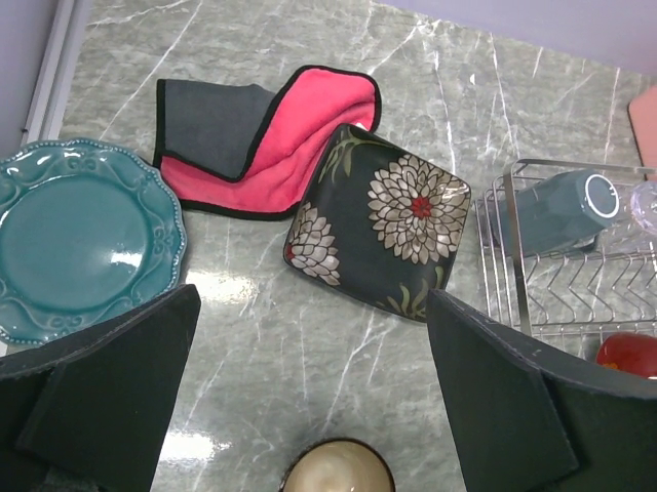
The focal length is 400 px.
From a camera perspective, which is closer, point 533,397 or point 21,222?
point 533,397

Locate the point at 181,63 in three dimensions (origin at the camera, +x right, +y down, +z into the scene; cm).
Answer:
(-17.4, -22.2, 47.6)

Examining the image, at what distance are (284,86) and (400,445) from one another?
44.2 centimetres

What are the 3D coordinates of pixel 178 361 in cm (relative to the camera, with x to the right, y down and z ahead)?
(-4.9, 3.7, 13.1)

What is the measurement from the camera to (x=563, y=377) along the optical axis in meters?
0.069

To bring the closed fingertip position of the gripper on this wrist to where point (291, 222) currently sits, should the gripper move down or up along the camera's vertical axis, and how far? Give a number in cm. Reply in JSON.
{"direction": "up", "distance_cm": 4.7}

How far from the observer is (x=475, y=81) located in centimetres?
57.8

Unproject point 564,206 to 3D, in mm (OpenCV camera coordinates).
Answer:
(242, -43, 407)

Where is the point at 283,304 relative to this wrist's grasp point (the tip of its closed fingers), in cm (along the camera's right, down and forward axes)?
(-4.2, 4.5, 29.7)

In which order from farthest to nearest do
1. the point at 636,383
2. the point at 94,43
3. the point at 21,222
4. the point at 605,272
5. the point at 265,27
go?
the point at 605,272
the point at 265,27
the point at 94,43
the point at 21,222
the point at 636,383

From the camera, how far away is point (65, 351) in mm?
85

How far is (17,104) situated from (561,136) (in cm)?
70.5

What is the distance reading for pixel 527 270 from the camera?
0.533 meters

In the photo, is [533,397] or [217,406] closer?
[533,397]

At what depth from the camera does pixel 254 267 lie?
447 mm

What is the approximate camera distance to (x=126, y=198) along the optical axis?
16.11 inches

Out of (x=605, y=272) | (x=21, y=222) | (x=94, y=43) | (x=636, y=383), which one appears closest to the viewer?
(x=636, y=383)

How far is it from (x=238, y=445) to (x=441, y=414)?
0.231 meters

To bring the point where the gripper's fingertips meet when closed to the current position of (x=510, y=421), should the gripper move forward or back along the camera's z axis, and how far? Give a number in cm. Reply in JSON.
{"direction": "back", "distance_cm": 6.9}

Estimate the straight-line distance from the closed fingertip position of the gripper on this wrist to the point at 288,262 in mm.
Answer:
277

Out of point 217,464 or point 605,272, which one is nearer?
point 217,464

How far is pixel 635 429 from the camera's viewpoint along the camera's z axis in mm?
50

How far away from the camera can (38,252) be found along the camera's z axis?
382 mm

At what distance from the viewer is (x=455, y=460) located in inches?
17.98

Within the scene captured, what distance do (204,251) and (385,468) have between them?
0.287 m

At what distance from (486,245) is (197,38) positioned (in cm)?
44.8

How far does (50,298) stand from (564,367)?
1.411ft
